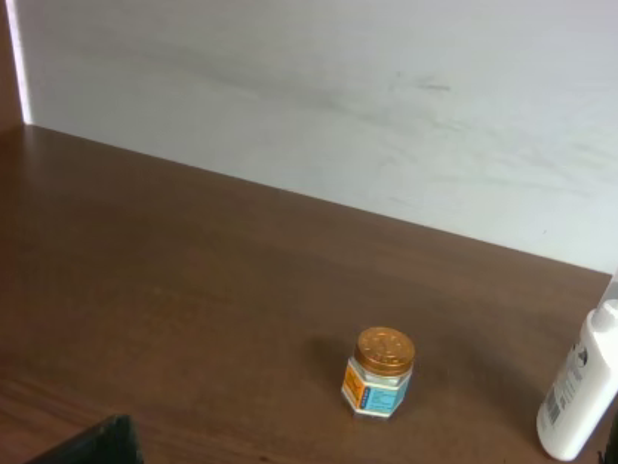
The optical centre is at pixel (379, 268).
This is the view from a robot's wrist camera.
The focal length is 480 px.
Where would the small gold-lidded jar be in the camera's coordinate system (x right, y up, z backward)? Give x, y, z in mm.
(-1, -70, -312)

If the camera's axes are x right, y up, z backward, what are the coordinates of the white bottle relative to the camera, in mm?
(135, -54, -290)

